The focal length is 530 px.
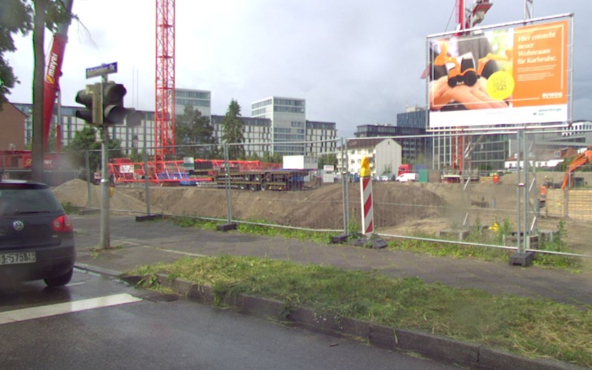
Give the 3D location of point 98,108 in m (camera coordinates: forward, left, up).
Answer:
(10.23, 3.71, 1.40)

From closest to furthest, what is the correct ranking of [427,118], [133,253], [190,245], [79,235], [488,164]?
[79,235], [488,164], [133,253], [190,245], [427,118]

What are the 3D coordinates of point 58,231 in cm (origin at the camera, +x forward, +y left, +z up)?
(625, 270, -51)

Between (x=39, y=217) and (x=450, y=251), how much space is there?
6.28 m

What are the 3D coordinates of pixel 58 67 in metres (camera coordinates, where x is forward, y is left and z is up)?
(62.40, 27.14, 13.07)

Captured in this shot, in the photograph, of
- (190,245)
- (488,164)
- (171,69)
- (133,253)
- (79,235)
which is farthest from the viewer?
(171,69)

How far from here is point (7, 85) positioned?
780 inches

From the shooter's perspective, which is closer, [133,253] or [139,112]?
[133,253]

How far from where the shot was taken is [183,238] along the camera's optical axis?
11438 mm

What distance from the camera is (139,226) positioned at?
46.3 feet

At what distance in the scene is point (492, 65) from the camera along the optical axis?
1084cm

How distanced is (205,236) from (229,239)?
617 mm

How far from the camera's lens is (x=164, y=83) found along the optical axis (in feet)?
262

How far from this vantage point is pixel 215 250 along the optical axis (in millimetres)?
9642

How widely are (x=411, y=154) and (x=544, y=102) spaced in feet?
10.4

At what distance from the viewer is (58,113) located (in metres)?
62.7

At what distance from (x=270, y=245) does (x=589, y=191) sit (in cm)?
3569

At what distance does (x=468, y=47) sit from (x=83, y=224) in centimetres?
844

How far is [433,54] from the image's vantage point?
38.7ft

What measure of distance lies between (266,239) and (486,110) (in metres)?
5.29

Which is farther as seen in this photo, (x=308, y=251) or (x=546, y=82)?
(x=546, y=82)

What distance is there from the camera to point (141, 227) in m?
13.9

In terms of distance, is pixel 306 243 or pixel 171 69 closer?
pixel 306 243
